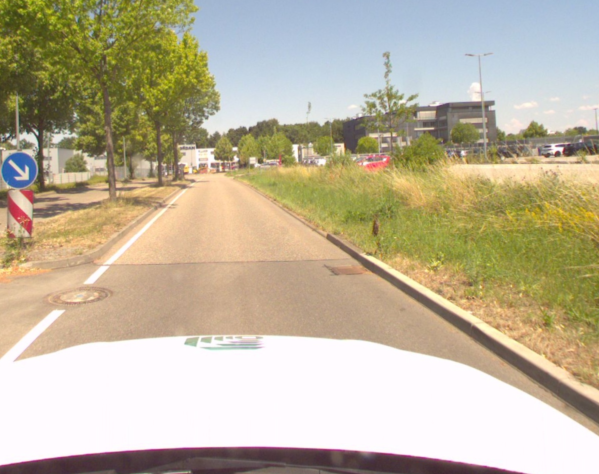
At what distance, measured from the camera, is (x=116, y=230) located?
379 inches

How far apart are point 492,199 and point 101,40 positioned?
9612mm

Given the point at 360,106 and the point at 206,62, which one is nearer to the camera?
the point at 360,106

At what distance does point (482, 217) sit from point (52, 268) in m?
6.68

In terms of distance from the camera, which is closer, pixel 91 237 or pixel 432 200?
pixel 91 237

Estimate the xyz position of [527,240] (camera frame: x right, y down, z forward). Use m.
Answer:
(2.84, -0.02, 6.93)

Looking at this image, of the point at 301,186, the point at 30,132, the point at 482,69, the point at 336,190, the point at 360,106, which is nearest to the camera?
the point at 336,190

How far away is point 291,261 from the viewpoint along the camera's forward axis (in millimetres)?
7571

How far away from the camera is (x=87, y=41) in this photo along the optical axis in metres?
11.8

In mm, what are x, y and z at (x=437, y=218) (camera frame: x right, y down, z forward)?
(2347, -372, 9216)

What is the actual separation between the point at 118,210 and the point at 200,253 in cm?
651

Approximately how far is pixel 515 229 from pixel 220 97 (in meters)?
36.4

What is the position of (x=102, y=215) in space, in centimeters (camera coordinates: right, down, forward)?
(-526, -50, 1233)

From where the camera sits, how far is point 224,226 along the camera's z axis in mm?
11085

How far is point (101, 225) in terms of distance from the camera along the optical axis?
1044 cm

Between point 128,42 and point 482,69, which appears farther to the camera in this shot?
point 482,69

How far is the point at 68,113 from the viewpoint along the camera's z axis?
79.4 feet

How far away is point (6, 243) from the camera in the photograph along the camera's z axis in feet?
24.9

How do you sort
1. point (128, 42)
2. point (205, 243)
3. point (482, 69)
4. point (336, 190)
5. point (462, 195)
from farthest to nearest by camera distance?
1. point (482, 69)
2. point (336, 190)
3. point (128, 42)
4. point (462, 195)
5. point (205, 243)

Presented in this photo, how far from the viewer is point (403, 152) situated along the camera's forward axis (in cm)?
2216

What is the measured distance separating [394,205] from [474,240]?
2.79 meters

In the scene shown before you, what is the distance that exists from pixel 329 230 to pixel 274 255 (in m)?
2.22

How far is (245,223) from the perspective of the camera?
1151cm
